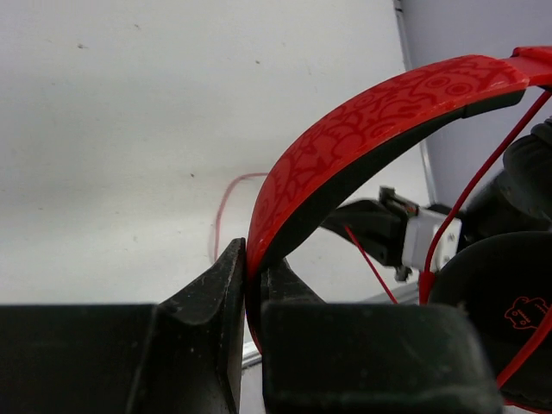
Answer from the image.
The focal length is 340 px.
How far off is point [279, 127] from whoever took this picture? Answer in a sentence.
It's 624 millimetres away.
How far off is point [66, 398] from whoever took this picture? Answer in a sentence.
It's 29 millimetres away.
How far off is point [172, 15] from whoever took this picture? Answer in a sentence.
It's 548 millimetres away.
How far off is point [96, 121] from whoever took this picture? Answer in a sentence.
It's 488 millimetres away.
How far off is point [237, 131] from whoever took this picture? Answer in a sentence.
It's 586 millimetres away.
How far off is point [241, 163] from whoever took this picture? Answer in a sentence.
It's 585 millimetres away.
